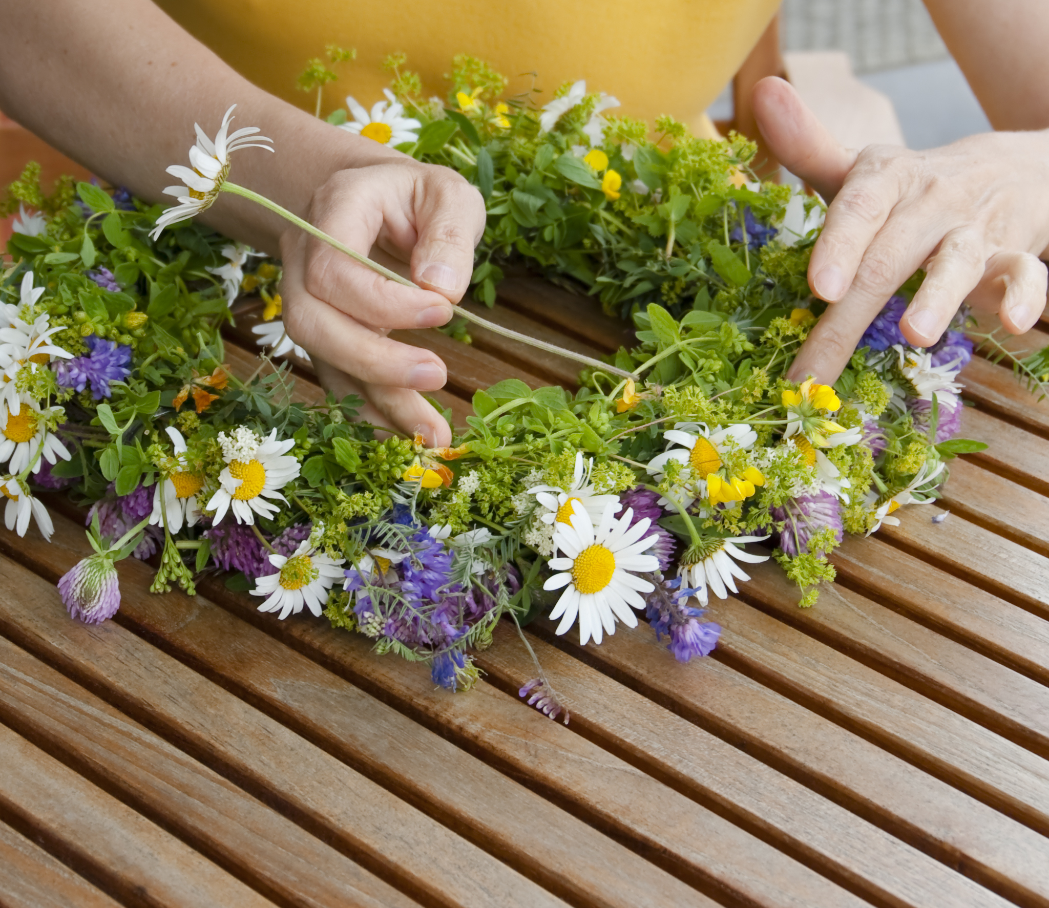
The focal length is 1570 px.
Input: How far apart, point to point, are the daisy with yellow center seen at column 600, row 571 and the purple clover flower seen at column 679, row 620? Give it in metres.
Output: 0.031 m
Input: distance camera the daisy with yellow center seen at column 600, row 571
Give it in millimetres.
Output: 524 mm
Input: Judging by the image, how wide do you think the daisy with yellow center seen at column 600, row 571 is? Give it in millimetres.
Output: 47 mm
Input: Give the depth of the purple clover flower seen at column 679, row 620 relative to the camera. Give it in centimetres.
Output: 52.7 cm
